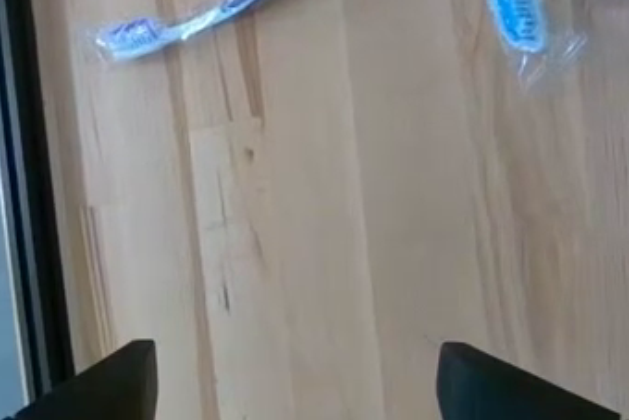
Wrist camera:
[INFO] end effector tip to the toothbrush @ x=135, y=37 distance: 25.2 cm
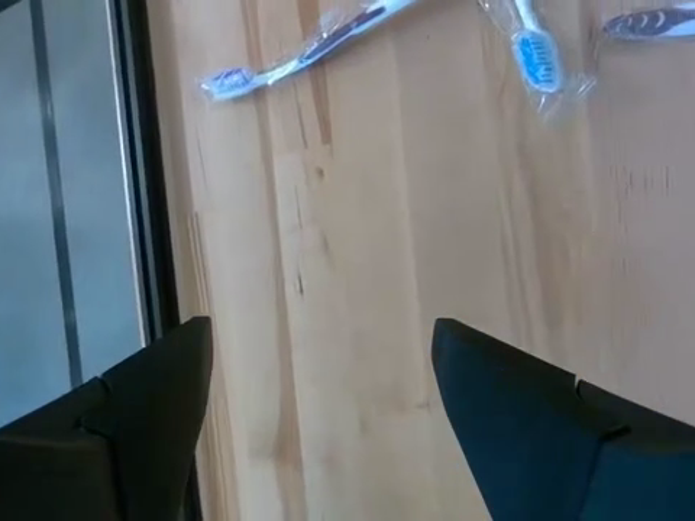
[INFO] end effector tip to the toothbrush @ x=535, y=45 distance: 20.0 cm
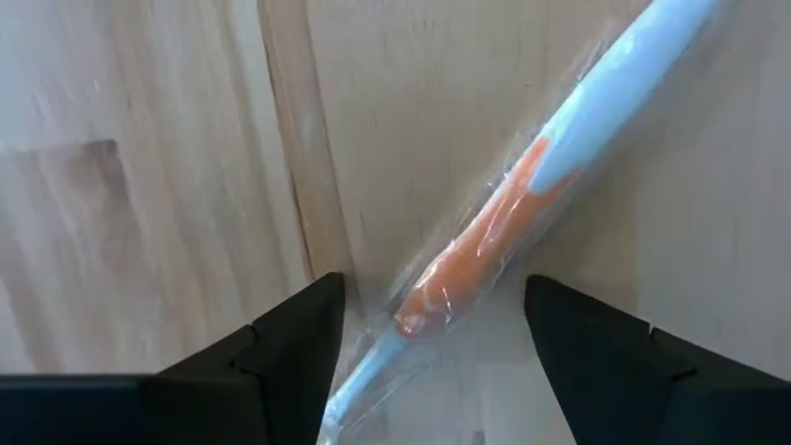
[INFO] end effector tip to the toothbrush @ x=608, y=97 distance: 6.5 cm
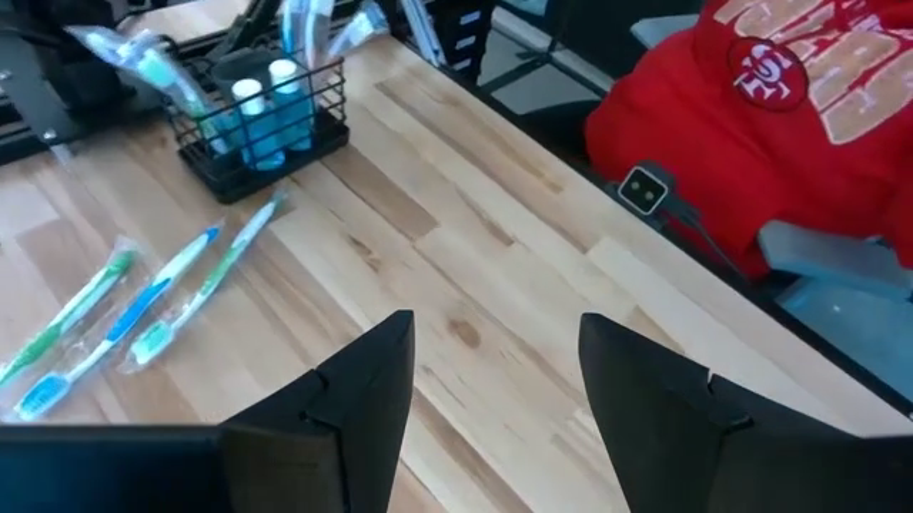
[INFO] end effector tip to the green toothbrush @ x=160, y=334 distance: 33.0 cm
